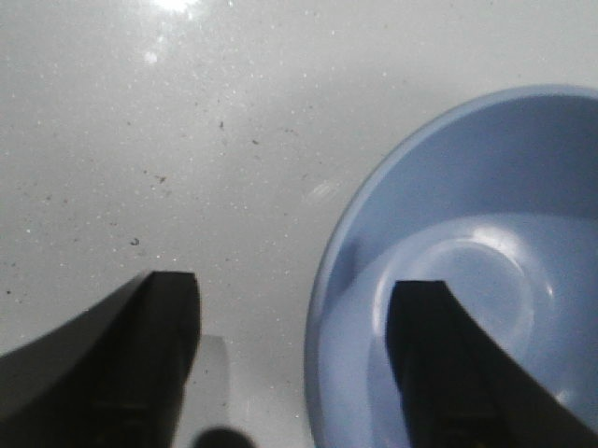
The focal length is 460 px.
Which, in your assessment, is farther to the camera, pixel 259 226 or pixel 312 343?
pixel 259 226

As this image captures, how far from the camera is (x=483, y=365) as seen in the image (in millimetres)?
82

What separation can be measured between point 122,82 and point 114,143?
2.2 cm

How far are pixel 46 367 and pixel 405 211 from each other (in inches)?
4.54

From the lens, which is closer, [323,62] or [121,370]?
[121,370]

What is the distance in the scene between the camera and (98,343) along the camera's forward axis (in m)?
0.08

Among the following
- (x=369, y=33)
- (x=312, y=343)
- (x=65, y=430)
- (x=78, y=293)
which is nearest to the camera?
(x=65, y=430)

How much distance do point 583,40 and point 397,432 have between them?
17.0 cm

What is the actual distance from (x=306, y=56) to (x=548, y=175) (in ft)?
0.31

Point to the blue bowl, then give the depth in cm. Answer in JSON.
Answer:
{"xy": [486, 187], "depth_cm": 16.0}

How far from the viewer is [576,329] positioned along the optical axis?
0.17m

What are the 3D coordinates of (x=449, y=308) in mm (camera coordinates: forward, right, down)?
(100, 32, 23)

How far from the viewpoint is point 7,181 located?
0.15 meters

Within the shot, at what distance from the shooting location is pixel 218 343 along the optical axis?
0.16 m

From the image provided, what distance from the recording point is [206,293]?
15.9 cm

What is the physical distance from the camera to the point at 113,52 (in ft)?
0.53

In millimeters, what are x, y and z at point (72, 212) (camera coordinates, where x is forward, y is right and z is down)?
(155, -76, 3)

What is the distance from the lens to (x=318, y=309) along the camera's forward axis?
0.11 m
